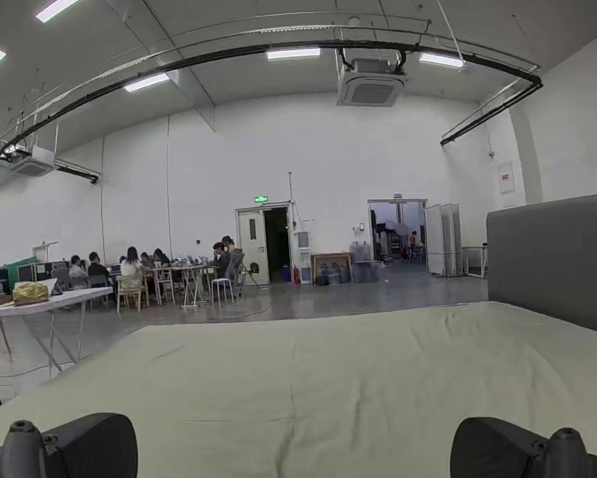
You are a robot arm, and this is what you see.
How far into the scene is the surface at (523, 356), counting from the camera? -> approximately 0.58 metres
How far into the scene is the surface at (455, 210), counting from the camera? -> approximately 6.27 metres
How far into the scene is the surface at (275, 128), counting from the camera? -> approximately 7.53 metres
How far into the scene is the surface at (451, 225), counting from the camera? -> approximately 6.26 metres
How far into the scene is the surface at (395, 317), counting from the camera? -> approximately 1.19 metres
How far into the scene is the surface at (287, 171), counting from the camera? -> approximately 7.51 metres
